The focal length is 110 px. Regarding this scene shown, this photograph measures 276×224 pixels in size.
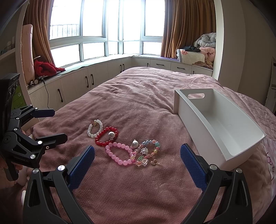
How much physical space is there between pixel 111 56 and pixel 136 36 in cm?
82.5

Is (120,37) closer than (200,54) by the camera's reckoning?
No

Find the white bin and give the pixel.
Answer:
[213,125]

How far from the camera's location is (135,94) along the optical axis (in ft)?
1.609

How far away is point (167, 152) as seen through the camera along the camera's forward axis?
0.253m

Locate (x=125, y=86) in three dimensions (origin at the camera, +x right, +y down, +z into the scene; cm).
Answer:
(-6.5, -15.7, 56.1)

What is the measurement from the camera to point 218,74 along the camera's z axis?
1057mm

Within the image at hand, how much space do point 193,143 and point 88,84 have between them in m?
1.129

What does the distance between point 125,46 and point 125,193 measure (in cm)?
283.2

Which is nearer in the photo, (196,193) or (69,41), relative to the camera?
(196,193)

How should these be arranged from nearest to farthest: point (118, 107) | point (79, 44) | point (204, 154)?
point (204, 154)
point (118, 107)
point (79, 44)

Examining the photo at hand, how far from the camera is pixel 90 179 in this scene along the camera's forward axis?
0.608ft

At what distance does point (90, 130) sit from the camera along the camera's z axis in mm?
316

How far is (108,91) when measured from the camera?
0.522 meters

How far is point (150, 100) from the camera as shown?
17.80 inches

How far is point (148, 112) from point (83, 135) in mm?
235

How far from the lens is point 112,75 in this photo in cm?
141.3

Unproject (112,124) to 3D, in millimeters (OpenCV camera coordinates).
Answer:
(-85, 31, 340)
